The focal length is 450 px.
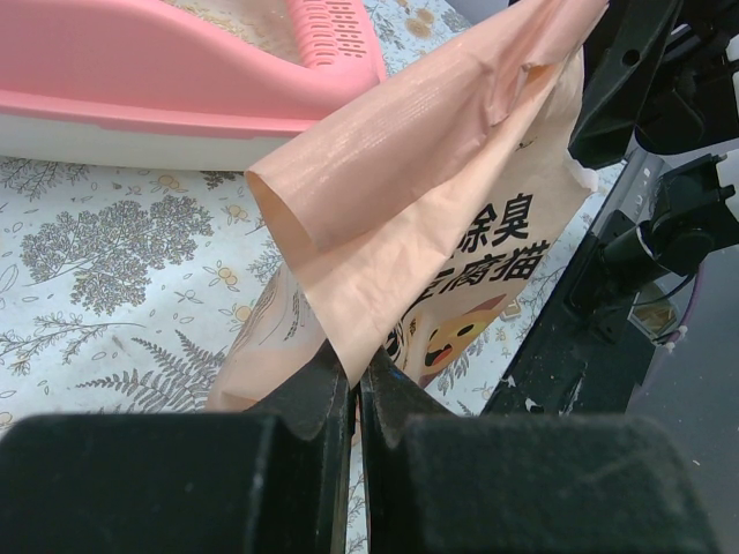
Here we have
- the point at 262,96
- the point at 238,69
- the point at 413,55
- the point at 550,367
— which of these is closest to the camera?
the point at 238,69

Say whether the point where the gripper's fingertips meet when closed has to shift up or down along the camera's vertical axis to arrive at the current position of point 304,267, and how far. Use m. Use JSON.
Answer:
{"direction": "up", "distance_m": 0.021}

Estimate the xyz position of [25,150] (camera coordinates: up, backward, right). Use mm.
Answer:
(92, -315, -236)

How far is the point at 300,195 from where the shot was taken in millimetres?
91

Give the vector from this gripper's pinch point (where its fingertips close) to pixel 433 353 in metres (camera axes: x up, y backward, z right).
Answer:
(-0.025, -0.118, 0.044)

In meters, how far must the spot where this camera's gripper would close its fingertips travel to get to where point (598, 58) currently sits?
0.21

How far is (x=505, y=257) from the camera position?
0.20m

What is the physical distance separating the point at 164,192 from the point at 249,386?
0.915 ft

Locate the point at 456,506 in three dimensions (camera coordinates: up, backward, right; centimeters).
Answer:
(-1.6, -3.1, 0.7)

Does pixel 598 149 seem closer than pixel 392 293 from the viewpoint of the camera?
No

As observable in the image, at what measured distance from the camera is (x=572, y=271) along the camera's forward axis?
1.661 ft

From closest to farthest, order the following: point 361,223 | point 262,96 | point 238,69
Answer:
point 361,223
point 238,69
point 262,96

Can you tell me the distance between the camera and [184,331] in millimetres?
323

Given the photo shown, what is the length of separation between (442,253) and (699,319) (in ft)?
1.98

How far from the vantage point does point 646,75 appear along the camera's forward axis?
24.1cm

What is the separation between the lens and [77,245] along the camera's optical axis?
1.059ft

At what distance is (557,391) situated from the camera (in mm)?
424

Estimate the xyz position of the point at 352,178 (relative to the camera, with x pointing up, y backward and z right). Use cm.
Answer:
(2.2, -9.6, -0.2)

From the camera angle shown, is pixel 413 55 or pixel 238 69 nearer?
pixel 238 69

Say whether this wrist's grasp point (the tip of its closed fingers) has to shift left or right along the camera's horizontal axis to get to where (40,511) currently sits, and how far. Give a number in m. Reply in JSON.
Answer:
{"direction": "left", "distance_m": 0.020}

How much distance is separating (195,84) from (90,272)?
0.15 metres

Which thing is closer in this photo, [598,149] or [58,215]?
[598,149]

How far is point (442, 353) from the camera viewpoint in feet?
0.90

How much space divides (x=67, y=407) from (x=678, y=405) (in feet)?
1.83

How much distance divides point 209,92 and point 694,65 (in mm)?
302

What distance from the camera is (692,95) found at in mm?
276

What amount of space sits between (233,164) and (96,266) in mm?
132
